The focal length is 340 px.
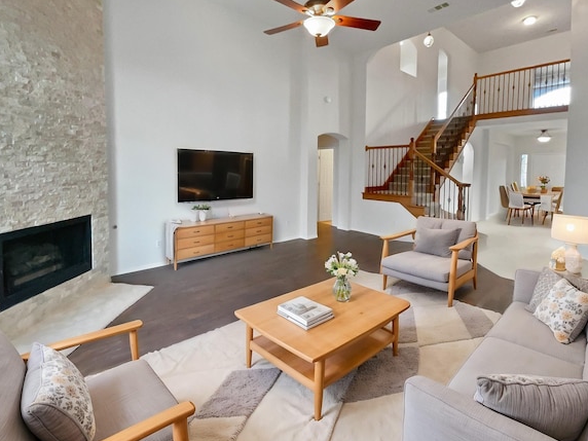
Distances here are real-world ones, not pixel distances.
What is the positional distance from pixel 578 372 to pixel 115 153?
500cm

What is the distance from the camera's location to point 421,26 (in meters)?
6.00

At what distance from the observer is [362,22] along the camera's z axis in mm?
3449

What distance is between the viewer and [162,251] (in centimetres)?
510

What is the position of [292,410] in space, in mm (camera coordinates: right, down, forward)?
(-11, 1156, 2046)

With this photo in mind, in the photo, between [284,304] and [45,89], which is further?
[45,89]

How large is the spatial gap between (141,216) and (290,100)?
3.76 m

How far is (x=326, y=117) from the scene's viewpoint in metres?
7.36

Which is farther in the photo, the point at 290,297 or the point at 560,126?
the point at 560,126

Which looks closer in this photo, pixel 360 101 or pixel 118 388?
pixel 118 388

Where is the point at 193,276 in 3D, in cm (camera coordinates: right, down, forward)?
(-139, 77, 464)

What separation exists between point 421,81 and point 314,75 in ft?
13.3

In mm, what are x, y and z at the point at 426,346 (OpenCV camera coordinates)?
(1085, 1040, 2798)

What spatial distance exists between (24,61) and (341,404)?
3865mm

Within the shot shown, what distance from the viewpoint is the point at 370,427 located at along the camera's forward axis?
193 centimetres

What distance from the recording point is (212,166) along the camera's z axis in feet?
18.2

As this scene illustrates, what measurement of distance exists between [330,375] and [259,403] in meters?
0.48

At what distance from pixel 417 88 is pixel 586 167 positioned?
4.90 meters

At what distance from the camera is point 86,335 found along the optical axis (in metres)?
1.74

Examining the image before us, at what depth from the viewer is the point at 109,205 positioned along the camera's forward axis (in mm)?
4482

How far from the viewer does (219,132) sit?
18.6 ft

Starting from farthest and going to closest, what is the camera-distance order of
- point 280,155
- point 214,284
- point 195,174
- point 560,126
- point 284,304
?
point 560,126 → point 280,155 → point 195,174 → point 214,284 → point 284,304

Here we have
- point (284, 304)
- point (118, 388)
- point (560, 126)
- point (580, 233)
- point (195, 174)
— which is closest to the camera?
point (118, 388)
